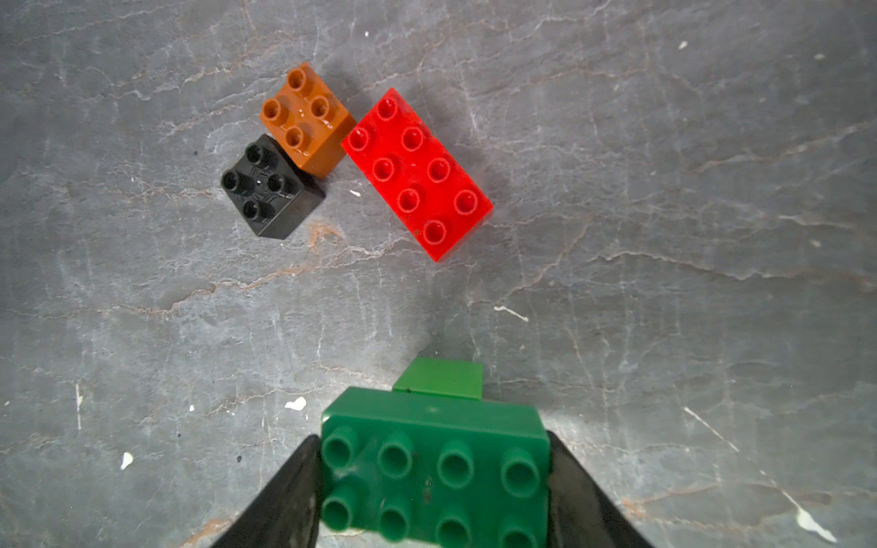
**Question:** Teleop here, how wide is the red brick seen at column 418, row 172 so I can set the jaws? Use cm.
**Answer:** roughly 3.1 centimeters

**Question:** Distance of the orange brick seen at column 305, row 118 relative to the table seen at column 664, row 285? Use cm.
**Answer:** It comes to 16.6 centimeters.

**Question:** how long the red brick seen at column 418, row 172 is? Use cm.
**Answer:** I'd say 6.4 centimeters.

